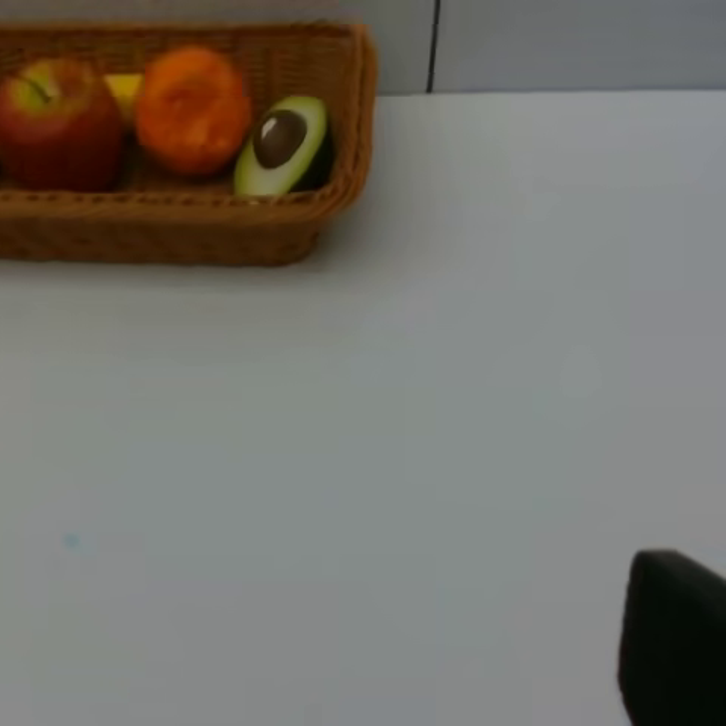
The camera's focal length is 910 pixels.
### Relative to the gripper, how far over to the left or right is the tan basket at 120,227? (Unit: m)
left: 0.071 m

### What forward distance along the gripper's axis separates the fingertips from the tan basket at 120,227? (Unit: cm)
40.7 cm

